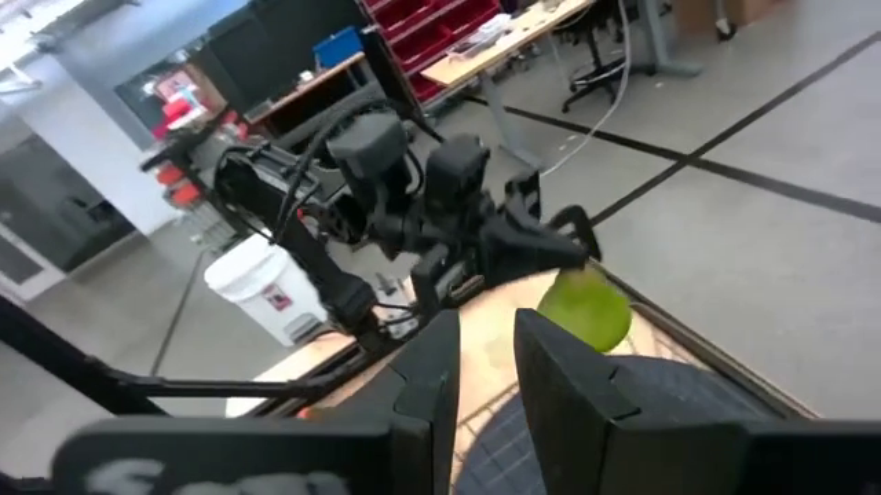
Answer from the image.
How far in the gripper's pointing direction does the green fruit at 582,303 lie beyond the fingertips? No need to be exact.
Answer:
~21 centimetres
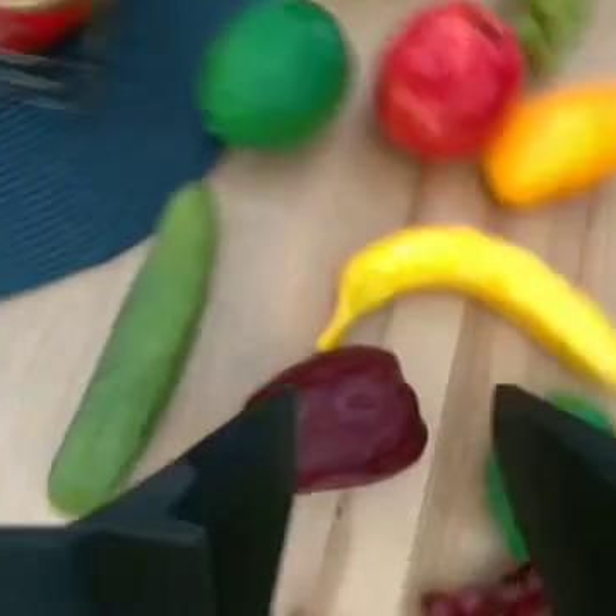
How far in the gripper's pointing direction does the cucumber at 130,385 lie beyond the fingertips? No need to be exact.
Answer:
~12 centimetres
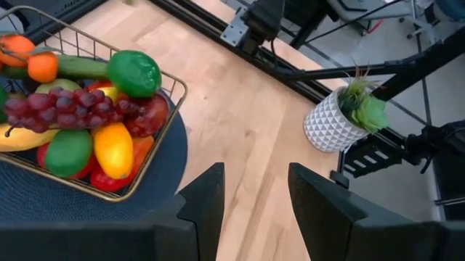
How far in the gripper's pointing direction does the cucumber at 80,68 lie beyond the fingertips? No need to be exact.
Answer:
~28 centimetres
